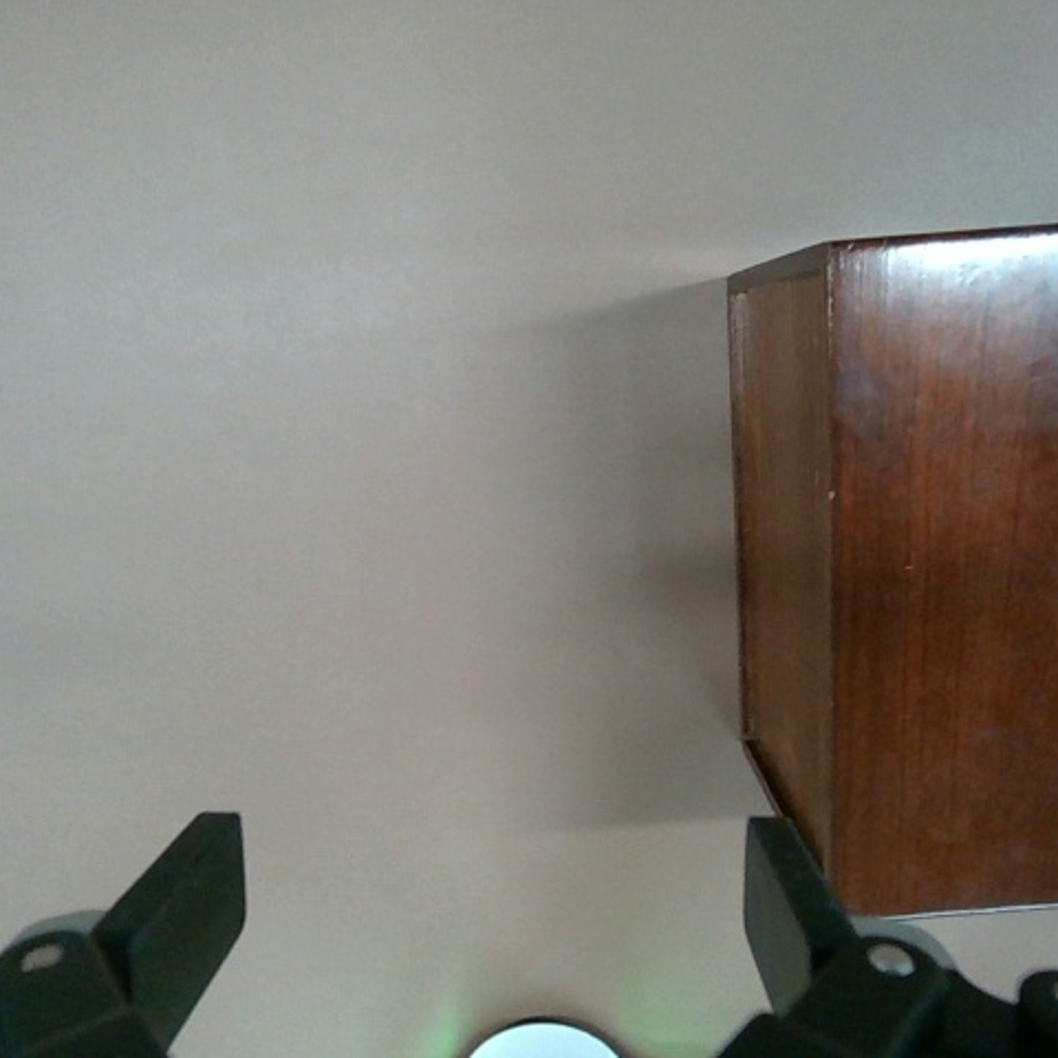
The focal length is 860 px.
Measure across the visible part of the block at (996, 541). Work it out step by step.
Physical size ~ 33.8 cm
Opposite edges: (985, 233), (1009, 905)
Size in the image = sqrt((1009 - 985)**2 + (905 - 233)**2) = 672 px
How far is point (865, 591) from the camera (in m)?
0.408
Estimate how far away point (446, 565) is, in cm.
62.4
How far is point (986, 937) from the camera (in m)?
0.693
